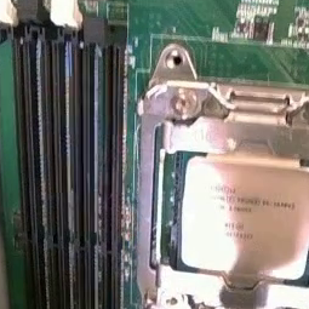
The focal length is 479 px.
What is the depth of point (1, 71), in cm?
16.1
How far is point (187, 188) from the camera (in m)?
0.157
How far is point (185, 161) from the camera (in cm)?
15.8
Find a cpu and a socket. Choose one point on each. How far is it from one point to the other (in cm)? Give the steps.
Cpu: pixel (244, 217), depth ≈ 15.7 cm
Socket: pixel (156, 232), depth ≈ 16.9 cm
Offset across the image ≈ 3.0 cm
Depth offset = 16.9 - 15.7 = 1.2 cm
Straight-line distance = √(offset across the image² + depth offset²) = √(3.0² + 1.2²) = 3.2 cm
